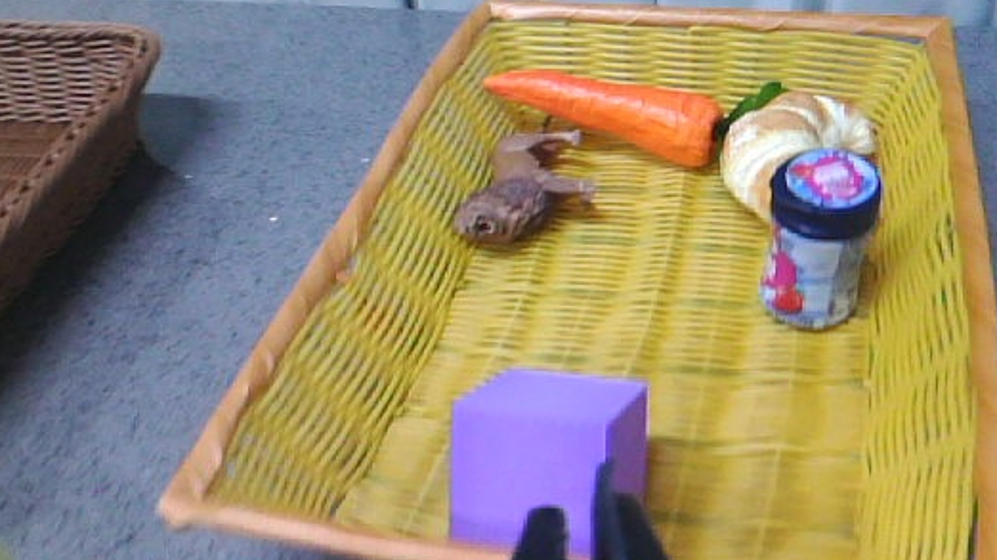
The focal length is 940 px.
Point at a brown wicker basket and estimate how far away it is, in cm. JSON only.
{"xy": [50, 86], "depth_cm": 61.9}
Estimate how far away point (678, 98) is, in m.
0.533
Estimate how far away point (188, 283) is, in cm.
52.7
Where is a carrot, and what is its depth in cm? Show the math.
Position in the image: (665, 121)
Opposite edges: (483, 85), (714, 134)
Size in pixels = √((714 - 483)² + (134 - 85)²) = 236 px
Actual size ≈ 14.0 cm
Distance = focal length × actual size / size in pixels = 940 × 14.0 / 236 = 55.8 cm
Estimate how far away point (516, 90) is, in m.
0.552
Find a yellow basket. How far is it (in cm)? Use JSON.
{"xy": [831, 474], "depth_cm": 40.5}
